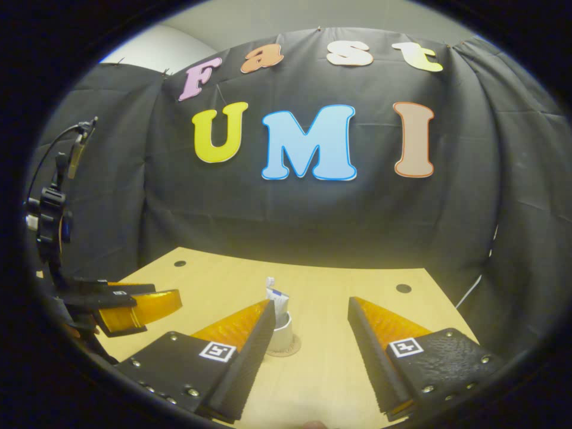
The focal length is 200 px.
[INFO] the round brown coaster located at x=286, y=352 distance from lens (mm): 293
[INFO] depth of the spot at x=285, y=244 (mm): 721
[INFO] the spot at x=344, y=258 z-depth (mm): 651
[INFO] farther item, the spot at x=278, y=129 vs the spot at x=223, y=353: spot at x=278, y=129
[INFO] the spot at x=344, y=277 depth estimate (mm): 583
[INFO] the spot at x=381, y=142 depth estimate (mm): 510
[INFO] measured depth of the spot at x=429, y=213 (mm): 511
